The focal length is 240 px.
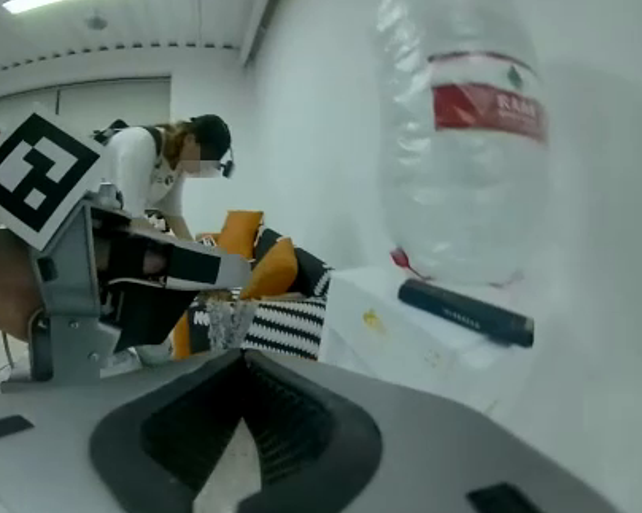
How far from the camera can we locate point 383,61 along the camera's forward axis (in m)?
0.33

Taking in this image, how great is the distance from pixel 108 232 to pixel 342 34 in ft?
4.13

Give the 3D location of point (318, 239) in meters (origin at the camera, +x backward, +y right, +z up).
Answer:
(-1.255, -0.011, 0.089)

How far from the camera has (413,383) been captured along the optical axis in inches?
11.56

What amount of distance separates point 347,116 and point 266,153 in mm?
1281

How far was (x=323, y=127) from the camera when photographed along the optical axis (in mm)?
1116

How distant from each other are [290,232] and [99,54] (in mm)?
3374

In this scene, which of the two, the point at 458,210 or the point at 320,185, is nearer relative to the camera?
the point at 458,210

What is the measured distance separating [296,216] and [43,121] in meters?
1.46

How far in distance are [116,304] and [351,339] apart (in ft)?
1.18

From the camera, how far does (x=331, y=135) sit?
106.4 cm

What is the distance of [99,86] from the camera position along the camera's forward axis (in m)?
1.76

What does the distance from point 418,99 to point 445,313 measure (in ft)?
0.89

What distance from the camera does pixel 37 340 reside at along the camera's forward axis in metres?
0.07

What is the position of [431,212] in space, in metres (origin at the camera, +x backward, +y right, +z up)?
(-0.321, 0.148, 0.056)

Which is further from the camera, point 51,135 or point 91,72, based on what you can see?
point 91,72

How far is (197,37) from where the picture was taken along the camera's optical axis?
1893 millimetres

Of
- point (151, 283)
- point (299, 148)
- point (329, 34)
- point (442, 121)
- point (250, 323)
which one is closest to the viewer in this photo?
point (151, 283)

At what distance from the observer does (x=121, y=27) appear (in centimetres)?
130.6

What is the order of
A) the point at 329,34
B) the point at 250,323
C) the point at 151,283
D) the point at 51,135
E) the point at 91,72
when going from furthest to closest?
the point at 91,72
the point at 329,34
the point at 250,323
the point at 151,283
the point at 51,135

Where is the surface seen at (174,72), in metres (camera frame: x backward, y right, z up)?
(-2.067, -1.664, 2.287)

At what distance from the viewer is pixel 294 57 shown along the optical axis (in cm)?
131.7

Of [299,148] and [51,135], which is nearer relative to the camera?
[51,135]
